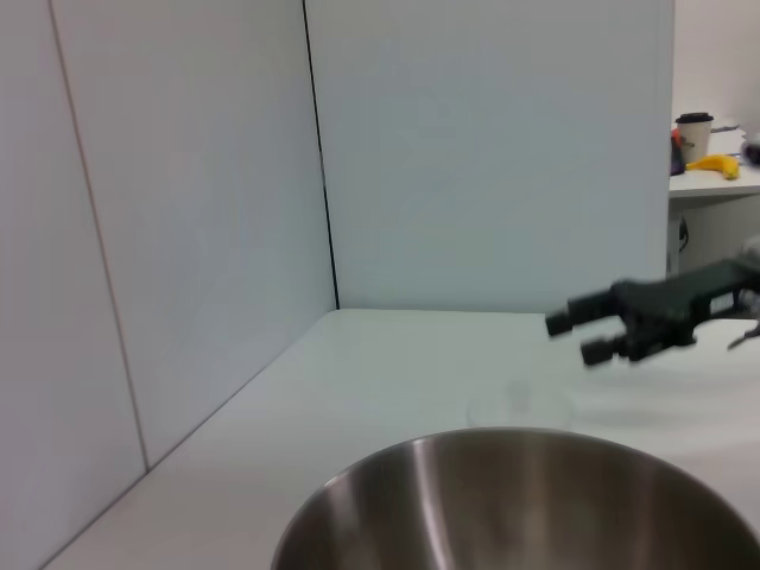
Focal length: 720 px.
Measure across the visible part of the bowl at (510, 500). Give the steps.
Real span ≈ 19.9 cm
Opposite edges: (309, 498), (722, 498)
Apparent span = 722 − 309 = 413 px
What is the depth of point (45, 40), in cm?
47.8
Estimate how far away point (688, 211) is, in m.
1.794
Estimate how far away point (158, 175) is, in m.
0.594
